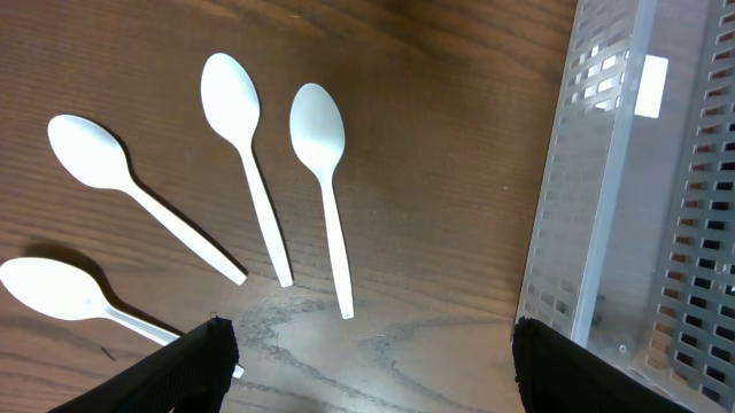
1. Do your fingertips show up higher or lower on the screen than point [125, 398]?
Higher.
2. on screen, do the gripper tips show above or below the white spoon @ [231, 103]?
Below.
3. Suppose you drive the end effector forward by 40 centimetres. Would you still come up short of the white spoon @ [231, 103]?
No.
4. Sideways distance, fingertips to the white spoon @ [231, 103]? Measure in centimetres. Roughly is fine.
Left by 10 centimetres.
